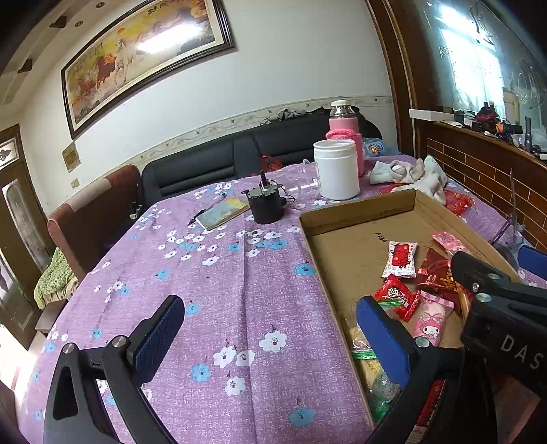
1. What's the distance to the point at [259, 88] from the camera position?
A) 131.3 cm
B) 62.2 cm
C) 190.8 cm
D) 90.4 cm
A
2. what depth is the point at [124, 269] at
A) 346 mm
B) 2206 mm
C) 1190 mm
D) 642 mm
A
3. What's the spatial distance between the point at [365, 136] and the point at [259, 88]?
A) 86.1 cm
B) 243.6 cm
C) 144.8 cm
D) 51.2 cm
A
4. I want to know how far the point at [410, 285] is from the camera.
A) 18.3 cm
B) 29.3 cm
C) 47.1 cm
A
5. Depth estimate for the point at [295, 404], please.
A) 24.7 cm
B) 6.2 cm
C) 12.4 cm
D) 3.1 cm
C
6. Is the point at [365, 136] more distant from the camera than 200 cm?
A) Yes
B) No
B
